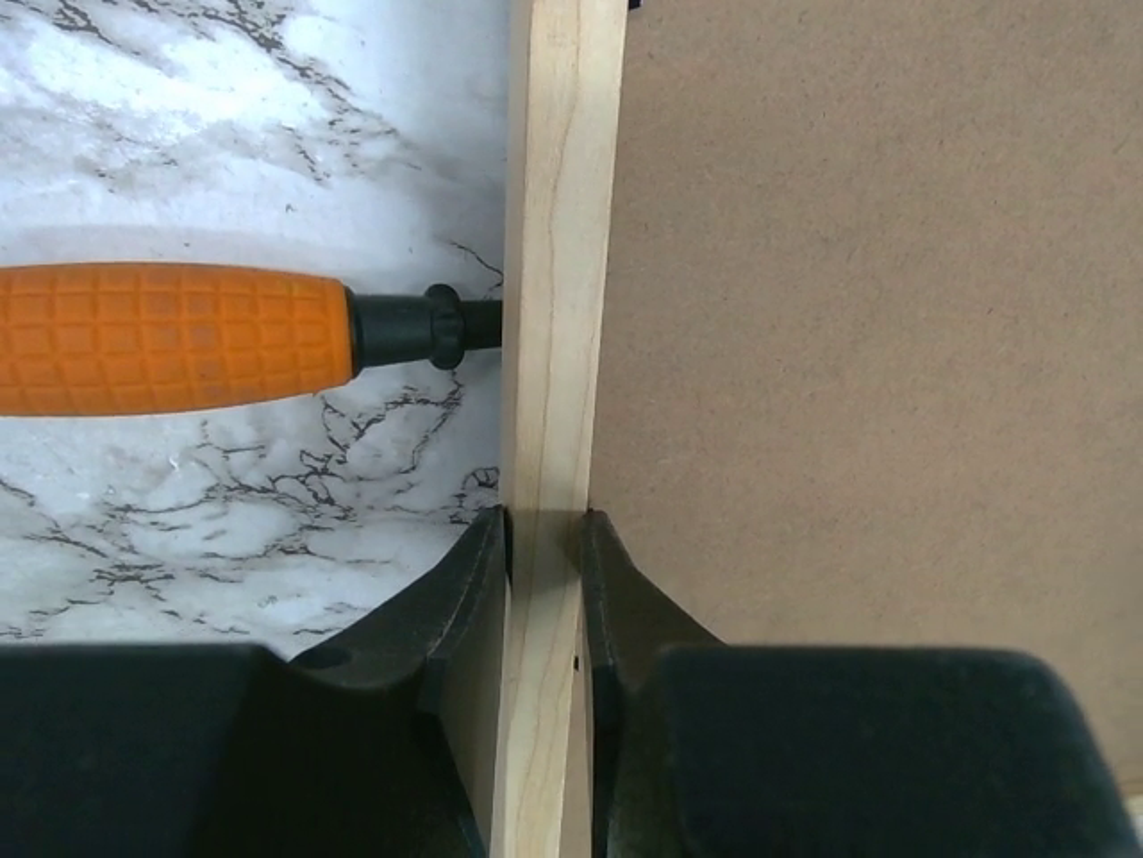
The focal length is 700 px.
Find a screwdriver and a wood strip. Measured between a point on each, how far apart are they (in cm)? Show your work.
Screwdriver: at (100, 338), depth ≈ 11.4 cm
Wood strip: at (565, 72), depth ≈ 11.4 cm
Difference in the image plane ≈ 8.8 cm
Depth difference = 11.4 - 11.4 = 0.0 cm
Straight-line distance = √(difference in the image plane² + depth difference²) = √(8.8² + 0.0²) = 8.8 cm
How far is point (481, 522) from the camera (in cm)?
13.5
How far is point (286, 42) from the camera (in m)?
0.129
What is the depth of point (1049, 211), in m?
0.180
